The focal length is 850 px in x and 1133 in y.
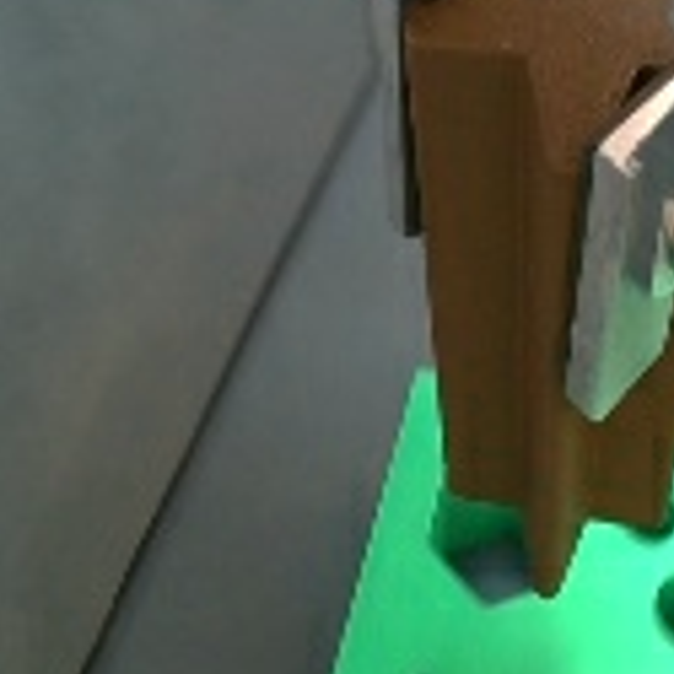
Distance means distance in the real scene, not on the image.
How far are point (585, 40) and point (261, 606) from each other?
25.1 centimetres

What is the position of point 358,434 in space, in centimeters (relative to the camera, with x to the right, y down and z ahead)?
(1.0, 3.3, 37.9)

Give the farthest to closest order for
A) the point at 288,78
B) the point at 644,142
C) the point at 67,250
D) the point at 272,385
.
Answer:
the point at 288,78, the point at 272,385, the point at 67,250, the point at 644,142

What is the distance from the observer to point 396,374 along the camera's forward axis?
1.294 feet

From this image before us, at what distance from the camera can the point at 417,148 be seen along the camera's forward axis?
14.1 centimetres

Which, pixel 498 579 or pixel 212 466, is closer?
pixel 498 579

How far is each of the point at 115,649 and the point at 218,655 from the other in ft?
0.135

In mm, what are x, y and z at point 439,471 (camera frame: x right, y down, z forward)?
(37, 36, 301)

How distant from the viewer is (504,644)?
265mm

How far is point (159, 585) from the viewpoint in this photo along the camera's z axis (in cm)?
35.3

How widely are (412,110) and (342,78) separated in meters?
0.365

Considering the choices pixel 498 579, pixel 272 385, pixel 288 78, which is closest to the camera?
pixel 498 579

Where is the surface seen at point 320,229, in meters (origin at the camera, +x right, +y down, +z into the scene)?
(-0.007, -0.041, 0.452)

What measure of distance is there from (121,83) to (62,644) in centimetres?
18.3

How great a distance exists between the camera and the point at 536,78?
126 mm

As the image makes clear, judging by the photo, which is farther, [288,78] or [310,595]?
[288,78]

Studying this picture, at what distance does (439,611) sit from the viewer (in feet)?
0.901

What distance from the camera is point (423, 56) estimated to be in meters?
0.132

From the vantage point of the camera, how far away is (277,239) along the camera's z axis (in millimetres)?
437

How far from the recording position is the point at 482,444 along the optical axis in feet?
0.577

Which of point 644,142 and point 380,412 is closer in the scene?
point 644,142

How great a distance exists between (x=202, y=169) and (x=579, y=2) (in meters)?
0.299

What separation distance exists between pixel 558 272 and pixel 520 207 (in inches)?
0.56
